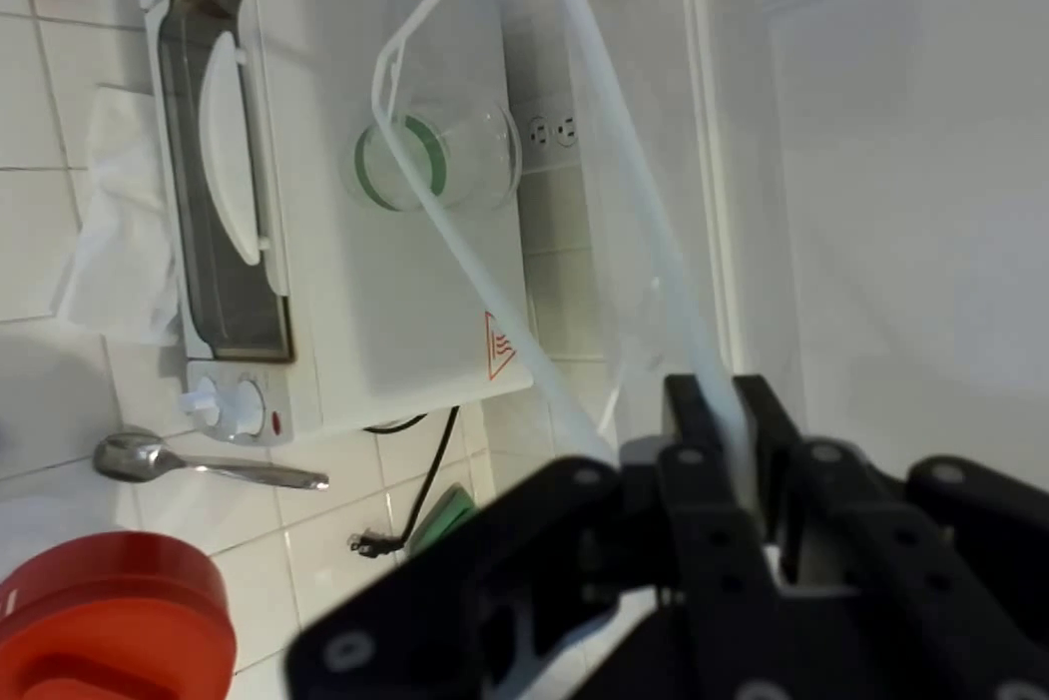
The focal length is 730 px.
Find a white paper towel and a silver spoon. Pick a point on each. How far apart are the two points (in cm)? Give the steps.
White paper towel: pixel (119, 299), depth ≈ 57.6 cm
Silver spoon: pixel (136, 458), depth ≈ 57.3 cm
Offset across the image ≈ 12.6 cm
Depth offset = 57.6 − 57.3 = 0.3 cm
Distance = √(offset across the image² + depth offset²) = √(12.6² + 0.3²) = 12.6 cm
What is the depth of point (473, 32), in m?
0.597
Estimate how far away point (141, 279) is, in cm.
58.4
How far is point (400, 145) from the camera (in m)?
0.494
